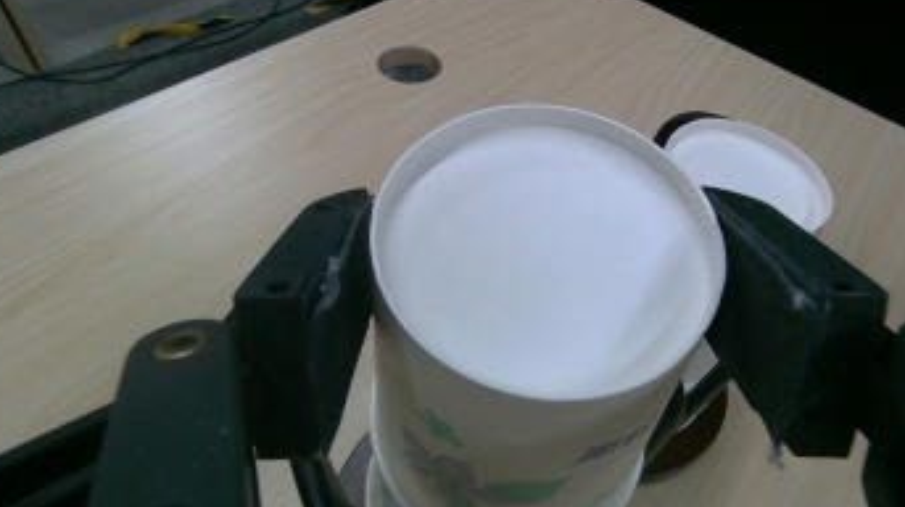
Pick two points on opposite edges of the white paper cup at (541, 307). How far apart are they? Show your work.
Real span ≈ 4.7 cm
Edges: (375, 307), (716, 307)
Span in pixels = 716 − 375 = 341 px
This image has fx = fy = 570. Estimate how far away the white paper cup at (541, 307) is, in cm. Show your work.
Distance from the camera = focal length × real span ÷ span in pixels = 570 × 4.7 ÷ 341 = 7.9 cm
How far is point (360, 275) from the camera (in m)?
0.087
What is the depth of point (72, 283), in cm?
28.4
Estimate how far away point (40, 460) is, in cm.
6.1
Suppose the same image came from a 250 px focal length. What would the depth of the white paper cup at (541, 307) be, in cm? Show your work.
Distance from the camera = focal length × real span ÷ span in pixels = 250 × 4.7 ÷ 341 = 3.4 cm
